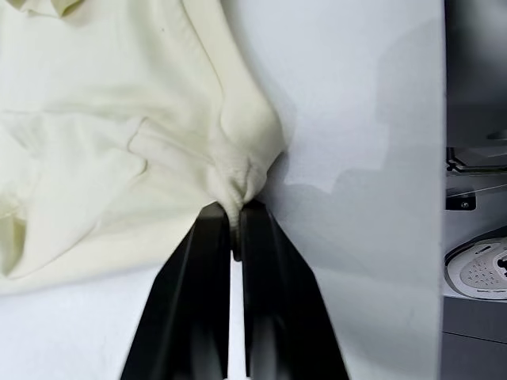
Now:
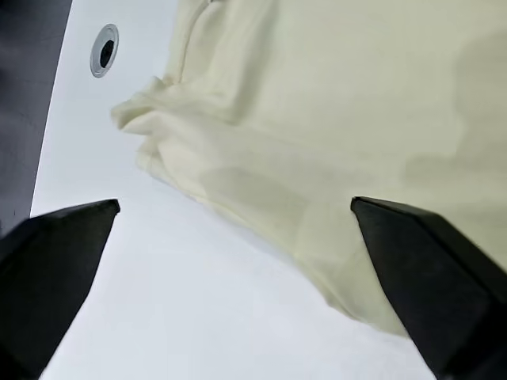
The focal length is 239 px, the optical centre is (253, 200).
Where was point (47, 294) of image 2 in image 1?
on the gripper
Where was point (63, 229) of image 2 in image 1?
on the gripper
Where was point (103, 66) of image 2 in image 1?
out of view
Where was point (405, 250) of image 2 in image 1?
on the gripper
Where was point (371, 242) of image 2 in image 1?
on the gripper
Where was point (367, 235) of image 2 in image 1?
on the gripper
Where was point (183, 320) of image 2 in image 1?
out of view
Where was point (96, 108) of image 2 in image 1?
out of view
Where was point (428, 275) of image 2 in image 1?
on the gripper
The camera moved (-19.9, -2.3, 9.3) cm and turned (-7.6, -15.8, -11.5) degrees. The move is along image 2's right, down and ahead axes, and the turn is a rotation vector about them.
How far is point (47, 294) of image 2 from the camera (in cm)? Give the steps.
Match in image 1: it moves with the camera, so can't triangulate
Estimated depth ≈ 6.2 cm
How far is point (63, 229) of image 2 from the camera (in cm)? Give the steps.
Match in image 1: it moves with the camera, so can't triangulate
Estimated depth ≈ 6.9 cm
